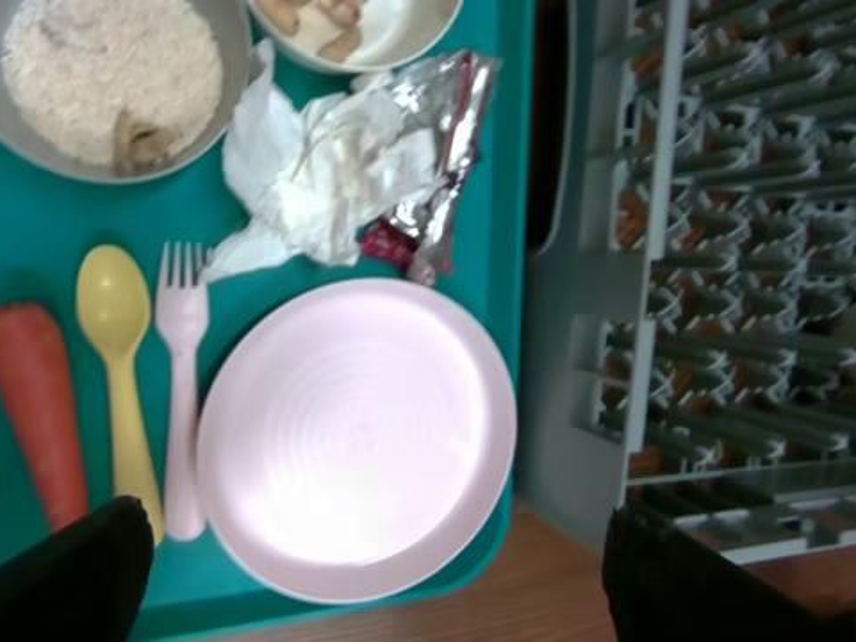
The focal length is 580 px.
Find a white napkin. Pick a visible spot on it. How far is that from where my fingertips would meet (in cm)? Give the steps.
Where the fingertips would meet: pixel (374, 527), depth ≈ 9.5 cm
White napkin: pixel (329, 163), depth ≈ 28.7 cm
Forward = object depth − fingertip depth = 28.7 − 9.5 = 19.2 cm
Right of the fingertips ≈ -2.4 cm
Down from the fingertips ≈ -11.3 cm
Total distance = √(forward² + right² + down²) = √(19.2² + (-2.4)² + (-11.3)²) = 22.4 cm
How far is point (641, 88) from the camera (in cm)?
27.8
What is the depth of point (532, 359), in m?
0.354
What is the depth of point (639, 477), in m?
0.406
